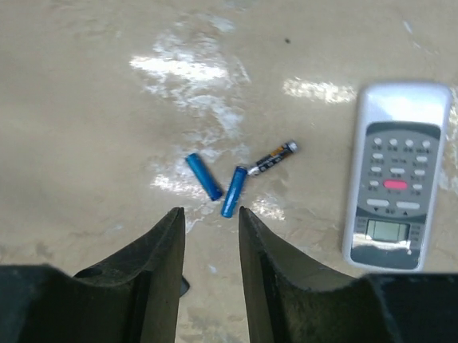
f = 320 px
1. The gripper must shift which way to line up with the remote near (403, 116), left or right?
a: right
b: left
a: right
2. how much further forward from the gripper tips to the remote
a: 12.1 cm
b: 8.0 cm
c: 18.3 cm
b: 8.0 cm
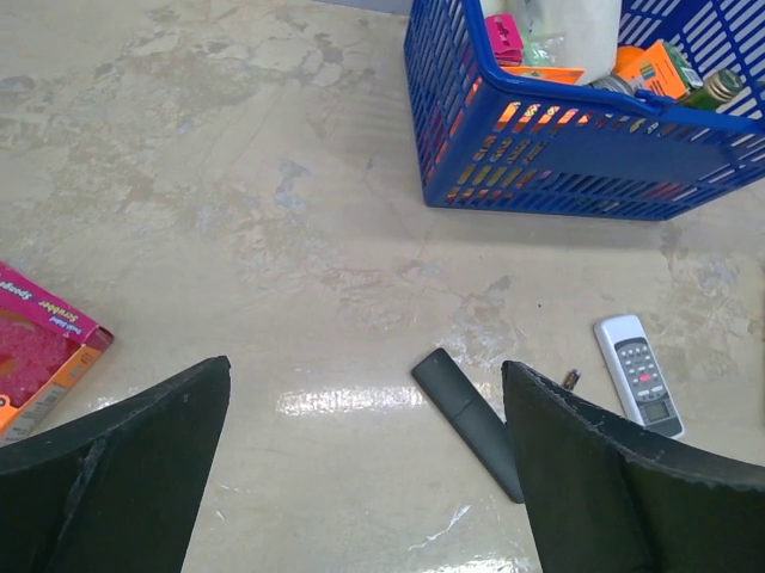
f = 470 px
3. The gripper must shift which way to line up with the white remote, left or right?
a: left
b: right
b: right
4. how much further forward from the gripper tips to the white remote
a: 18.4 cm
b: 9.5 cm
a: 18.4 cm
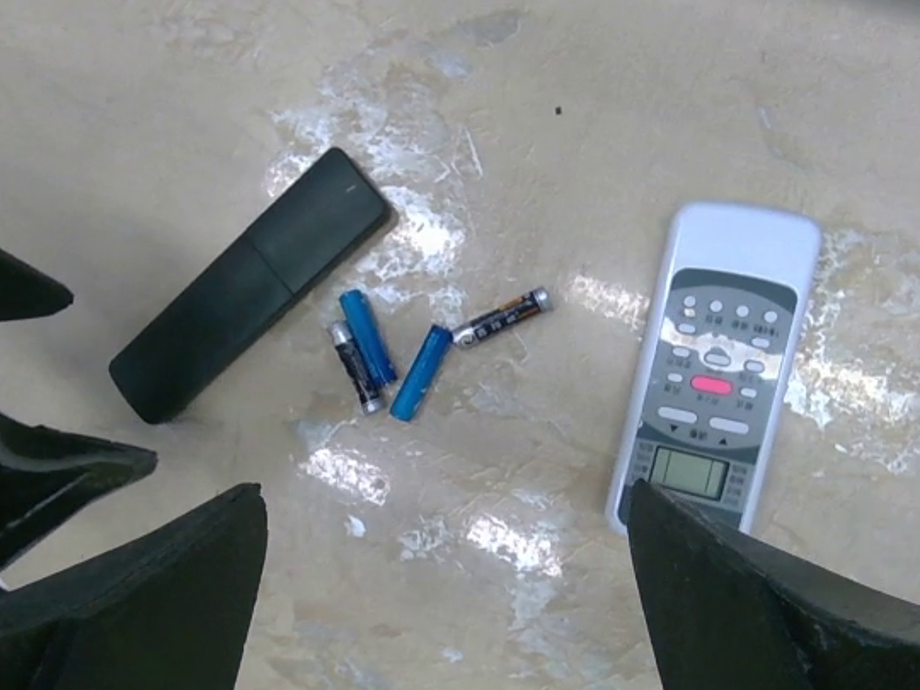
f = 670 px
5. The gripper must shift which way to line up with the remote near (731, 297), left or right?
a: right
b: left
a: right
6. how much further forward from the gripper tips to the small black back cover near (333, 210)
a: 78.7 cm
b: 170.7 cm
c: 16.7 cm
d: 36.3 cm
c: 16.7 cm
